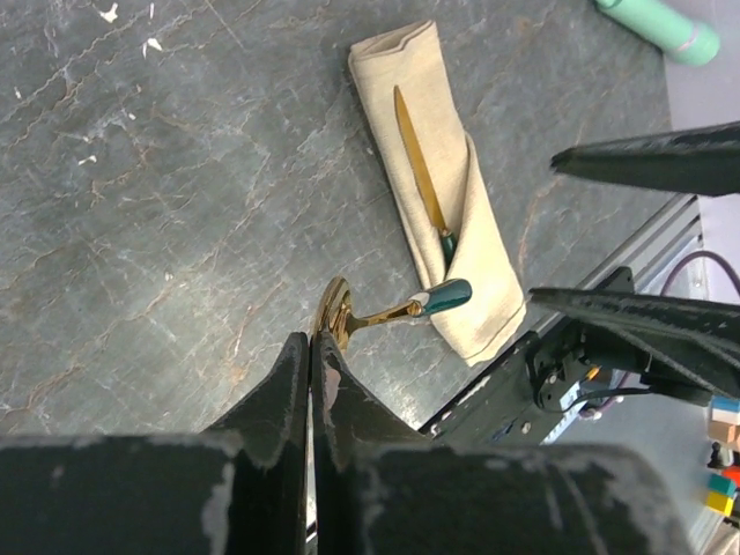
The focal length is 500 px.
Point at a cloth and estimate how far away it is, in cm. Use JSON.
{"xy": [397, 58], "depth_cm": 32.3}
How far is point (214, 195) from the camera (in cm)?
29.9
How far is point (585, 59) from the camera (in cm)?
49.8
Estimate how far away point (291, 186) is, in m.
0.33
